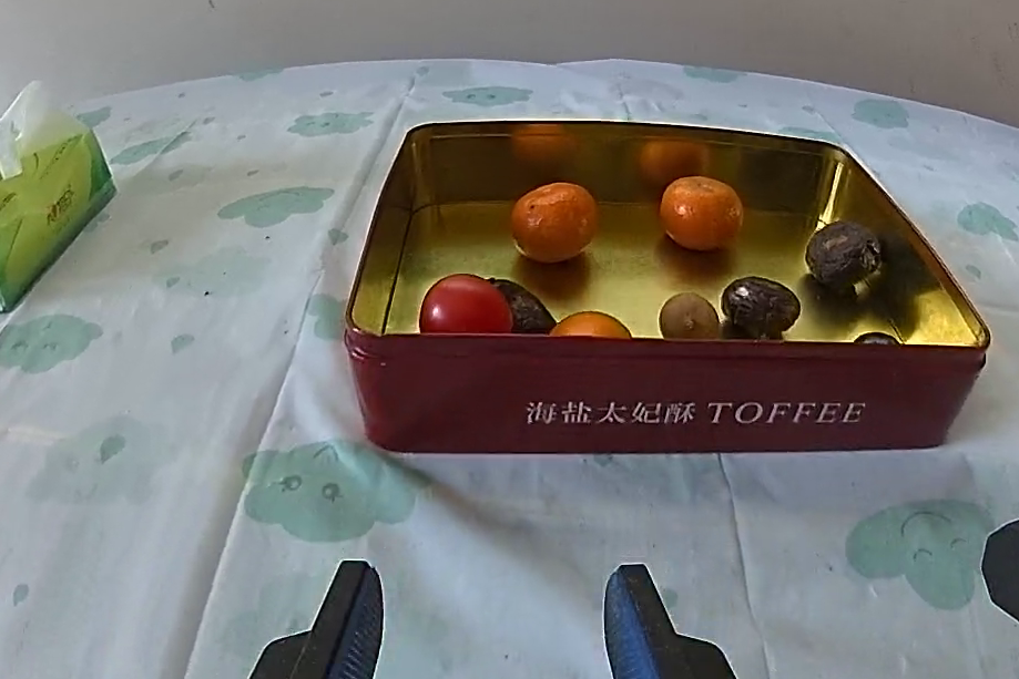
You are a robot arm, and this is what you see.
<question>With respect to the picture, does the dark wrinkled fruit located at (760, 306) head down or up to reach the green tissue pack?</question>
<answer>up</answer>
<question>Is the measured width of the orange located at (556, 215) below 0.02 m? Answer yes or no.</question>
<answer>no</answer>
<question>Horizontally in the image, is the red tomato located at (458, 306) on the left or the right of the green tissue pack?</question>
<answer>right</answer>
<question>Imagine someone sliding the green tissue pack over to the orange located at (556, 215). Right or left, in the image?</question>
<answer>right</answer>
